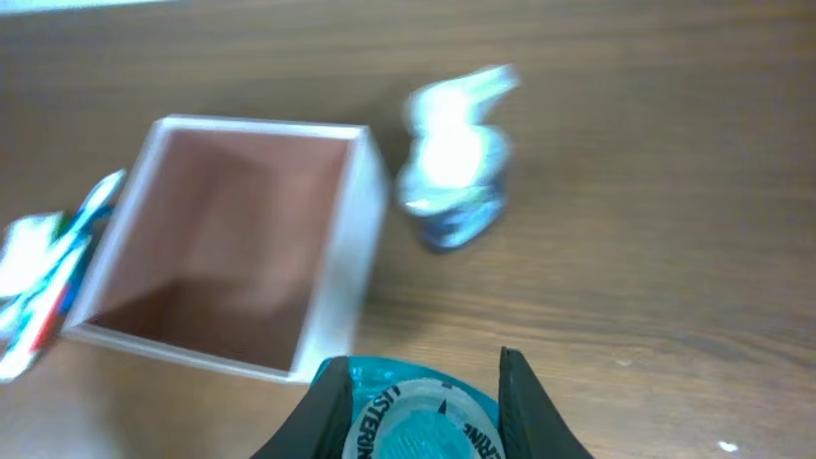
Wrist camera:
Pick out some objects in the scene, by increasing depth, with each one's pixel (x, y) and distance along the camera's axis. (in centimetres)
clear plastic bottle: [451, 181]; 26.8 cm
white open box: [228, 245]; 41.8 cm

